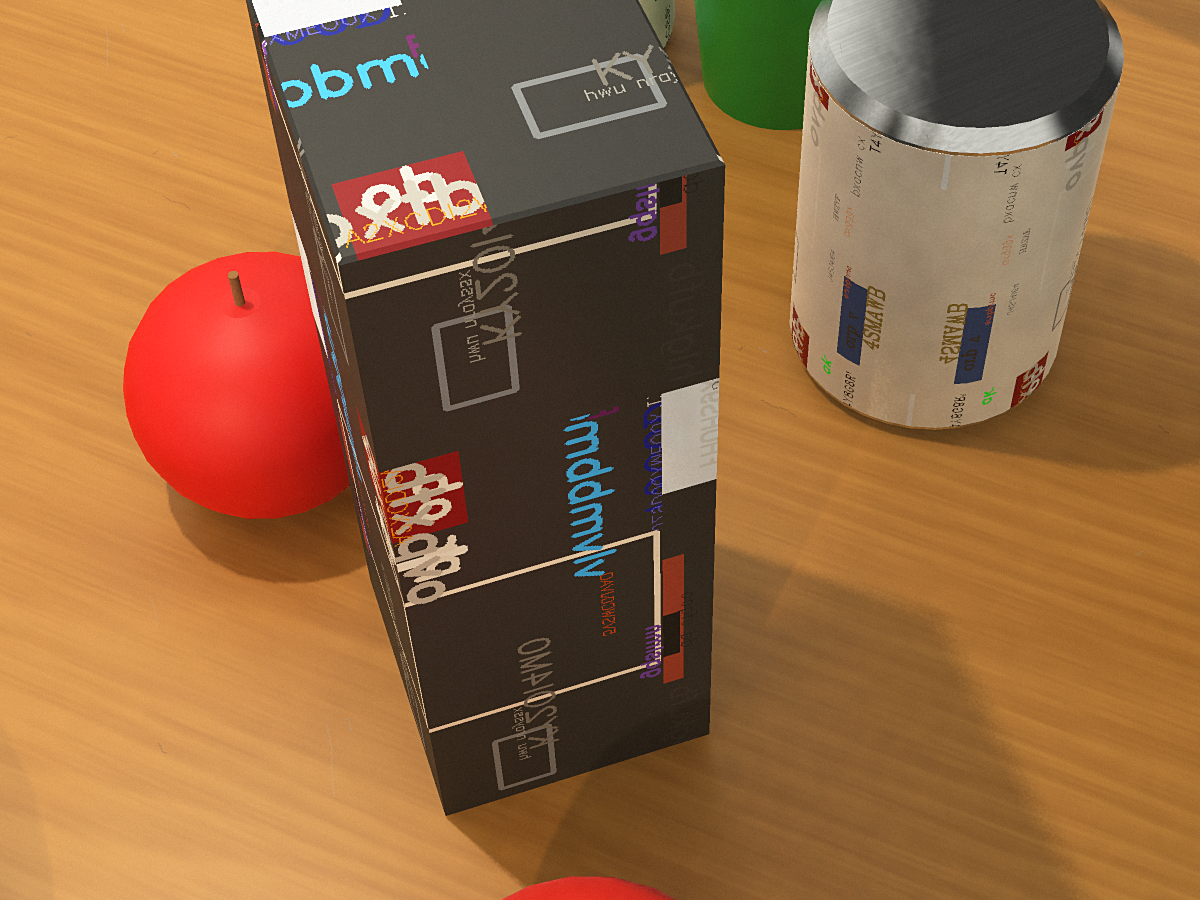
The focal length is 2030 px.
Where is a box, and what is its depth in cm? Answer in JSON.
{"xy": [515, 362], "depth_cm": 35.9}
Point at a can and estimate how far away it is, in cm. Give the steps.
Location: (945, 198)
Edges: (798, 200), (1087, 220)
Apparent size = sqrt((1087 - 798)^2 + (220 - 200)^2) = 290 px
Real size: about 7.1 cm
Distance = focal length * real size / apparent size = 2030 * 7.1 / 290 = 49.7 cm
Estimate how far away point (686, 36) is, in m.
0.643
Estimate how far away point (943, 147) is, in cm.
46.0
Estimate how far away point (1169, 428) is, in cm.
54.3
